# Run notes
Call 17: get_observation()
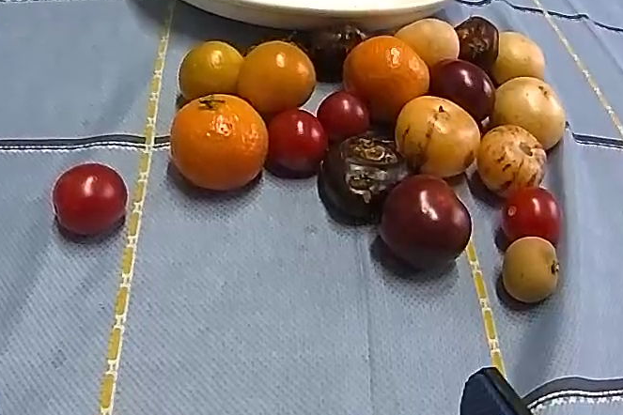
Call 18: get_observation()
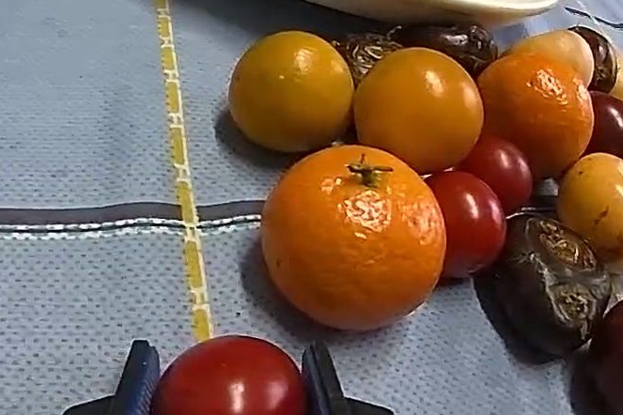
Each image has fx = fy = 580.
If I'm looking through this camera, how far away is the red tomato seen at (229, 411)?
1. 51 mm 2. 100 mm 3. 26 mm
2
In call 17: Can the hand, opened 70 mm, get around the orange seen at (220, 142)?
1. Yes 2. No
1
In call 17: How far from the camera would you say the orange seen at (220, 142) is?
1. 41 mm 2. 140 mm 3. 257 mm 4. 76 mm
3
